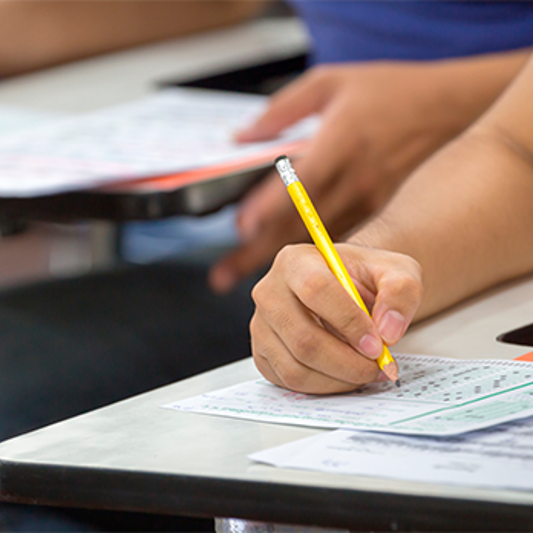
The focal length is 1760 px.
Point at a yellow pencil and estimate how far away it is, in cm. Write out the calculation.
Pixel: (326, 248)
Endpoints: (281, 156), (397, 386)
Apparent span = √((397 − 281)² + (386 − 156)²) = 258 px
True span ≈ 12.4 cm
Distance = focal length × true span ÷ apparent span = 1760 × 12.4 ÷ 258 = 84.6 cm
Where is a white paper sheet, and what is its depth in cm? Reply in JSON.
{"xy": [89, 149], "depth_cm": 116.7}
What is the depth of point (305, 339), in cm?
82.3
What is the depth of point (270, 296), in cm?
84.7
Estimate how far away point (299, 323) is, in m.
0.830
